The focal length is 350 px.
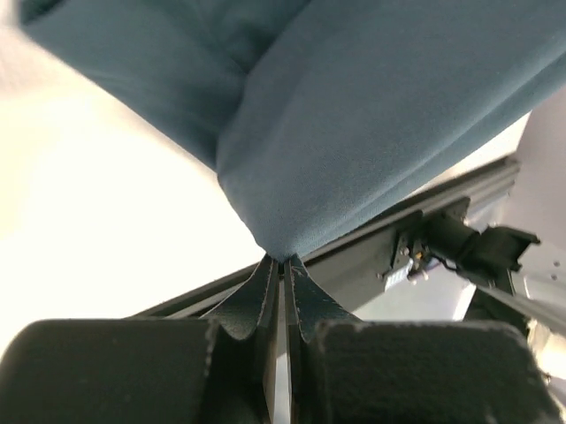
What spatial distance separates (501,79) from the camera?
135 mm

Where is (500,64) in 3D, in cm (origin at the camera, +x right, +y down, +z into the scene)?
(8.8, -6.3, 13.6)

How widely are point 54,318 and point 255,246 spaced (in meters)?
0.172

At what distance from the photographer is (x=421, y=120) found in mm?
142

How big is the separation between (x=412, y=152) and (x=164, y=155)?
0.173 metres

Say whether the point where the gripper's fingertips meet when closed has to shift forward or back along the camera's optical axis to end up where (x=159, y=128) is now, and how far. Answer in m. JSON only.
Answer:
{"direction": "forward", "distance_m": 0.073}

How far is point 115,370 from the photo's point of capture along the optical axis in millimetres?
31

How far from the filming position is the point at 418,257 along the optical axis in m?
0.564

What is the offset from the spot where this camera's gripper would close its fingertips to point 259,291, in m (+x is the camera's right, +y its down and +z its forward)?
(-0.004, 0.003, -0.053)

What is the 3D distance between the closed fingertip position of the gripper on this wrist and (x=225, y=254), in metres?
0.180

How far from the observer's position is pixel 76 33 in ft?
0.568

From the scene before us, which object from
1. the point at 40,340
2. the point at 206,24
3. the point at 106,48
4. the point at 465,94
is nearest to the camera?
the point at 40,340

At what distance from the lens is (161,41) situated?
194mm

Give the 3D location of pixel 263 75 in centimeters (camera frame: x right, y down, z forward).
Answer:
(-1.1, -9.6, 22.9)

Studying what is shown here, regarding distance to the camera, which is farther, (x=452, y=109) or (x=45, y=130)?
(x=45, y=130)

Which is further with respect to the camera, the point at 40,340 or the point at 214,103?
the point at 214,103

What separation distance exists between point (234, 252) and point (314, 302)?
24.5cm

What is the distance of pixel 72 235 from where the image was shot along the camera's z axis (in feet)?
0.761

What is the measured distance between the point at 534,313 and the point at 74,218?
0.508 metres

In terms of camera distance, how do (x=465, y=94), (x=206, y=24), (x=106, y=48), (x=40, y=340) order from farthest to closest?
(x=206, y=24) > (x=106, y=48) > (x=465, y=94) > (x=40, y=340)

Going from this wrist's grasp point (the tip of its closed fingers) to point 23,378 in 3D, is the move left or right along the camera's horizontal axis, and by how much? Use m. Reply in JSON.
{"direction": "left", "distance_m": 0.021}

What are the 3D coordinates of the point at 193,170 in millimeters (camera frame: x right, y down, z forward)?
(-67, -37, 264)

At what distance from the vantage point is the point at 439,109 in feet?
0.461

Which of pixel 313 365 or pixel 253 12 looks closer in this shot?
pixel 313 365

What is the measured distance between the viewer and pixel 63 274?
9.45 inches

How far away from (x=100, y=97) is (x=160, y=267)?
0.138 m
